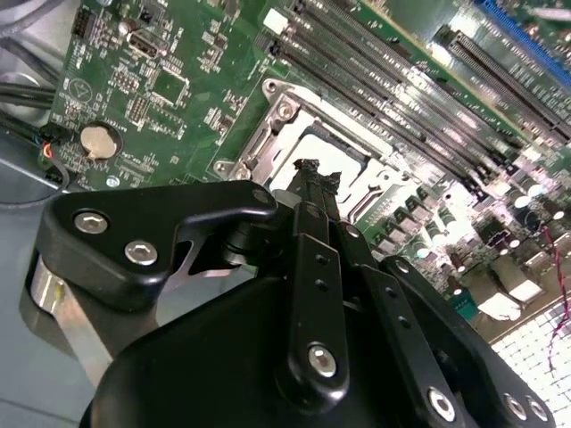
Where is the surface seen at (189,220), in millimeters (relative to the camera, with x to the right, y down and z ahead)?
(-24, 2, 89)

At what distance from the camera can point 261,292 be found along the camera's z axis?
0.271 ft

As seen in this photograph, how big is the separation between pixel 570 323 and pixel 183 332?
23.4 centimetres

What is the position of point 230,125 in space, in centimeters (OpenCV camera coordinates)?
(-3.0, -4.8, 19.6)

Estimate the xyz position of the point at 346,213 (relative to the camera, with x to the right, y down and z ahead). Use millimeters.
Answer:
(39, 1, 220)

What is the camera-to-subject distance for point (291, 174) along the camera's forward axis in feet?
0.666

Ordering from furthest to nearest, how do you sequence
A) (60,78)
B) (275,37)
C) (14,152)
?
(14,152) > (60,78) > (275,37)

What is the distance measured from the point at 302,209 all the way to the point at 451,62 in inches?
4.71

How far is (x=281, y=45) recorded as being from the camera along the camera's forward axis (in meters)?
0.168

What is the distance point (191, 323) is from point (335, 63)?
0.149 m

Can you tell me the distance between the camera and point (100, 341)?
6.4 centimetres

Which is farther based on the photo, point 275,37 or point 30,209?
point 30,209

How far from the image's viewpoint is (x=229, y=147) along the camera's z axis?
0.204m

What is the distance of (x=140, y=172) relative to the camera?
21.5cm

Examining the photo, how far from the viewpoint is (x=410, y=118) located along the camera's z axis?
18.9 cm

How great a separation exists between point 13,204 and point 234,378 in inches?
7.29

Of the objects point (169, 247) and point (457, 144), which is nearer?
point (169, 247)

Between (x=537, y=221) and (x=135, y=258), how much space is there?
0.226 meters

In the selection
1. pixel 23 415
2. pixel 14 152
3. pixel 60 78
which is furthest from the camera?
pixel 14 152

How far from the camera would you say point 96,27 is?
172mm

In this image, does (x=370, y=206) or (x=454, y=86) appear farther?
(x=370, y=206)

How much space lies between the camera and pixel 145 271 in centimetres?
6.9

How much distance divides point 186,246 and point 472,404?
0.079 metres
